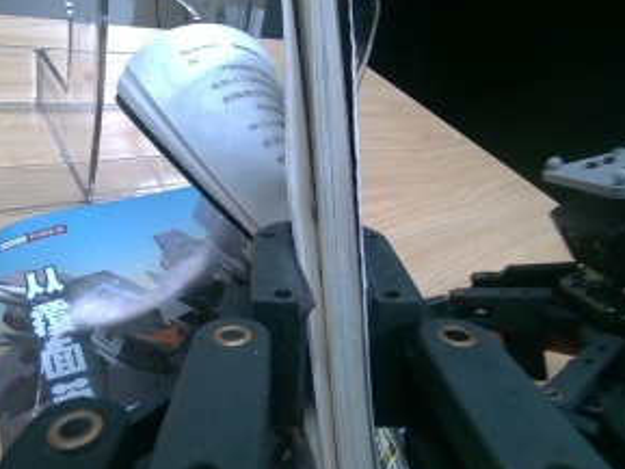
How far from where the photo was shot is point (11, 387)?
158mm

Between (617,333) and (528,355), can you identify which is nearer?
(617,333)

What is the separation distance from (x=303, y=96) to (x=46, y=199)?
22.7 centimetres

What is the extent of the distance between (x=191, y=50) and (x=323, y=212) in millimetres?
72

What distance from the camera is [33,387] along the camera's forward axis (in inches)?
6.27

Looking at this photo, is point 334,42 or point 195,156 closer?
point 334,42

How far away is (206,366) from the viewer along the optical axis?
0.208 feet

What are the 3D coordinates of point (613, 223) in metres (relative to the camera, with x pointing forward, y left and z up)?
(0.184, -0.110, 0.004)

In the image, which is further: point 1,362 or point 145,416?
point 1,362

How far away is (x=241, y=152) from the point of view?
11.8cm

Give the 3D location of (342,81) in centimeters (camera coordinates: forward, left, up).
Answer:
(7.7, -0.5, 2.5)

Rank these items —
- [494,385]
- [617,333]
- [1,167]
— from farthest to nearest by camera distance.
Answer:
[1,167] → [617,333] → [494,385]

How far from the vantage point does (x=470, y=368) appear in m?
0.07

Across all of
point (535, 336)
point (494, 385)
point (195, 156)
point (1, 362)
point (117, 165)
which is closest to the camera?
point (494, 385)

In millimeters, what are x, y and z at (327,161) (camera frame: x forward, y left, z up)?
(79, -2, 12)

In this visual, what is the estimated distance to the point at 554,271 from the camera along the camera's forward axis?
0.780 ft

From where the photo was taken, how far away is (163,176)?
0.31 metres

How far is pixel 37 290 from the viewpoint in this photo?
7.31 inches

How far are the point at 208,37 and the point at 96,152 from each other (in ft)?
0.47

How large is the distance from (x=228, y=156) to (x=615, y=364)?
15.6 centimetres

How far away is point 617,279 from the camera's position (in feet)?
0.63

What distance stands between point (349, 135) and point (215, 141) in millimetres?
48

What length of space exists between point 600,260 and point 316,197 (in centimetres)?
16.0
